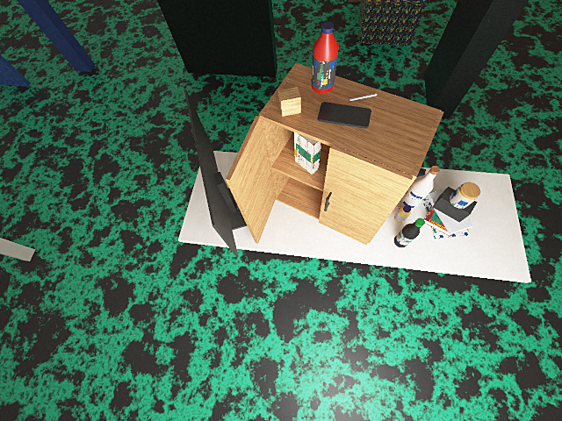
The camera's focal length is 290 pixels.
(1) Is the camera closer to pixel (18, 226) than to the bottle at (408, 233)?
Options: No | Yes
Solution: No
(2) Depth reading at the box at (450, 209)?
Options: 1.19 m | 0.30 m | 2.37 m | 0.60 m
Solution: 1.19 m
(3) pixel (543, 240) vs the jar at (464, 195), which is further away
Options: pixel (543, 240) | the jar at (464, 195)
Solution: pixel (543, 240)
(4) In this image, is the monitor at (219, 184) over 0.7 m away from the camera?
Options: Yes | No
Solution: Yes
